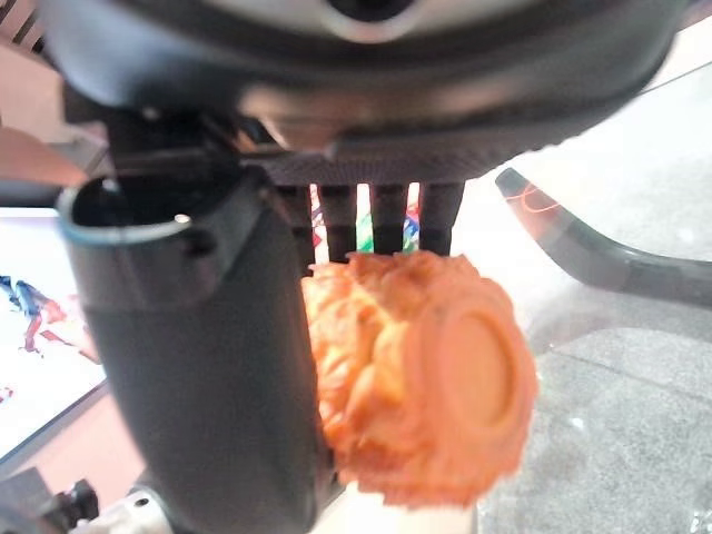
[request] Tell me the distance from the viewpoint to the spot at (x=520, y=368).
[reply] I'd say 4.3 inches.
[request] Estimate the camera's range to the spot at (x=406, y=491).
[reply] 3.5 inches or so.
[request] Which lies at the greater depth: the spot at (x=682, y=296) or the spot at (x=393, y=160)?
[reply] The spot at (x=682, y=296), by depth.
